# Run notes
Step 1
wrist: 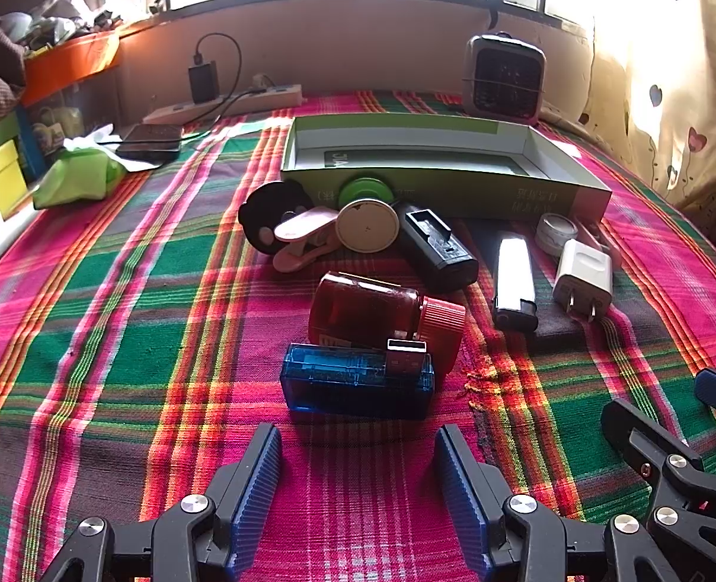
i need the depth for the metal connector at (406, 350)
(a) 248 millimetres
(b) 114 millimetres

b

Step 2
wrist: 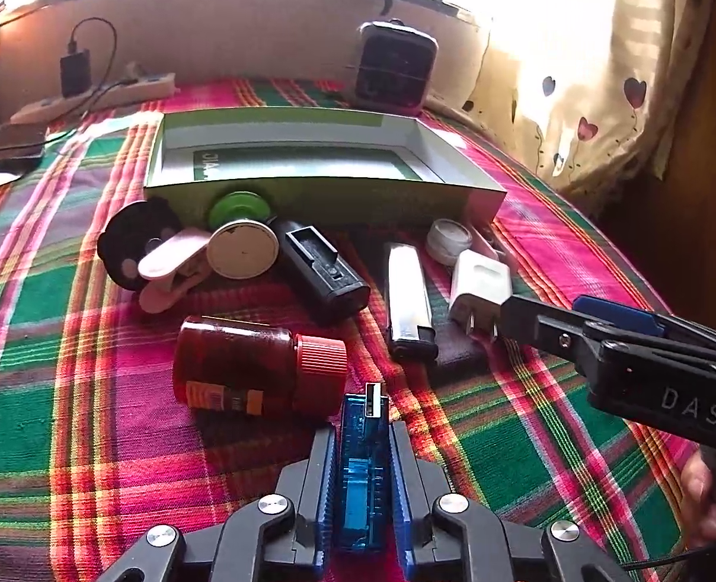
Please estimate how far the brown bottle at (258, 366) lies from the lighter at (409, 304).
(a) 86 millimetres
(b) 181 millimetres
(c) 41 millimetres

a

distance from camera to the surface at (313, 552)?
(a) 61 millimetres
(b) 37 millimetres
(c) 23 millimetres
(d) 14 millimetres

a

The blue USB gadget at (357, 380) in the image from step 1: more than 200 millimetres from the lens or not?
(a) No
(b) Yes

a

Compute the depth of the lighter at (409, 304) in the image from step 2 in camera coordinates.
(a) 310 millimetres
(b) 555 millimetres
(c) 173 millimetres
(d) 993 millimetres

c

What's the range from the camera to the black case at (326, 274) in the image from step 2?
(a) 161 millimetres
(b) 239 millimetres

a

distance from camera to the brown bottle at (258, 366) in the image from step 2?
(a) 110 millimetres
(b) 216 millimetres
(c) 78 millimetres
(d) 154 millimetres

a

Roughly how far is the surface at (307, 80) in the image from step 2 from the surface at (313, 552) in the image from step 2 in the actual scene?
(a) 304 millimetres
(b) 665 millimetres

b

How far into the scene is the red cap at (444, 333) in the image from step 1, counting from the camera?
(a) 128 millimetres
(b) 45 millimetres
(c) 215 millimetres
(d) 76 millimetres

a

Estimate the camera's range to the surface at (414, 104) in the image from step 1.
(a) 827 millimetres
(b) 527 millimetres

b

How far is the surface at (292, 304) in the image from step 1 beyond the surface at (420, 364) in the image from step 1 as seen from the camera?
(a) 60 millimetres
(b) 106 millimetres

a

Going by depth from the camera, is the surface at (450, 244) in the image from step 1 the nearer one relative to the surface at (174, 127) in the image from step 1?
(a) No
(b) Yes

b

